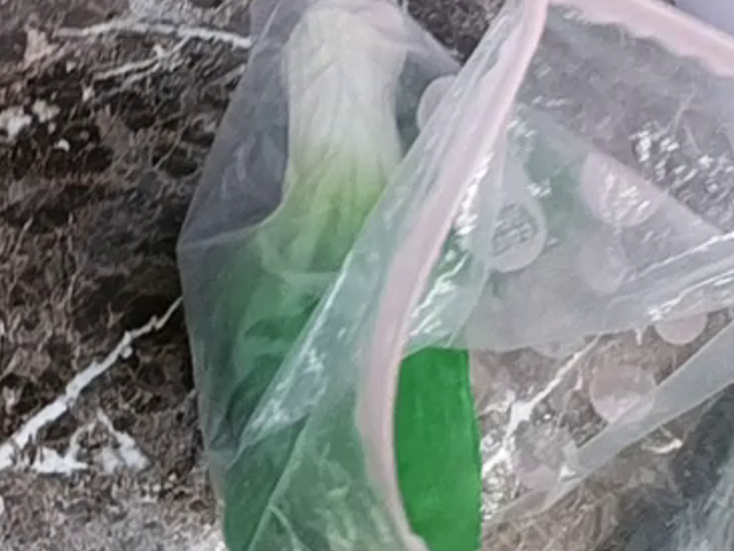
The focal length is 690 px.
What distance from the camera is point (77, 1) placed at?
25.9 centimetres

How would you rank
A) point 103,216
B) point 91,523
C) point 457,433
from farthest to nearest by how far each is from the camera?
point 103,216, point 91,523, point 457,433

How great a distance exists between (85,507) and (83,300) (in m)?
0.079

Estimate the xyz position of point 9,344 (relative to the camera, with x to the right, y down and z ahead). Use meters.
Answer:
(-0.129, 0.027, 0.226)

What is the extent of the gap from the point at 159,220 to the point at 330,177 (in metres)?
0.083

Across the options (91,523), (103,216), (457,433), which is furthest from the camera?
(103,216)

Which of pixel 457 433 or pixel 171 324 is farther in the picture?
pixel 171 324

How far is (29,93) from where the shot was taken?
0.242 meters

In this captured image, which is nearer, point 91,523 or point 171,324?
point 91,523

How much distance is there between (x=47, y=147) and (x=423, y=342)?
16.3 cm

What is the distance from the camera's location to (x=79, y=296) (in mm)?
245

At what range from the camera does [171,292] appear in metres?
0.267

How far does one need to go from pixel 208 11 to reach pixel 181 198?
0.092m

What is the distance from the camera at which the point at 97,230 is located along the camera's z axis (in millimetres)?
252

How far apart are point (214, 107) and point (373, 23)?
0.079 m

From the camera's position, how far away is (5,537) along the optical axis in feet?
0.699

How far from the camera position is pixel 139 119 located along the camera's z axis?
269mm

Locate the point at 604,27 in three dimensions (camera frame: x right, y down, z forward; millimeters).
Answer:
(50, -51, 132)

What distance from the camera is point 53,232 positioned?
0.242 metres

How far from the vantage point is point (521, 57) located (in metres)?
0.118

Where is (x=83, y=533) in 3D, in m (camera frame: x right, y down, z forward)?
(-0.104, 0.098, 0.231)

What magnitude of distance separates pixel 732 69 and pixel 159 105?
0.223 meters
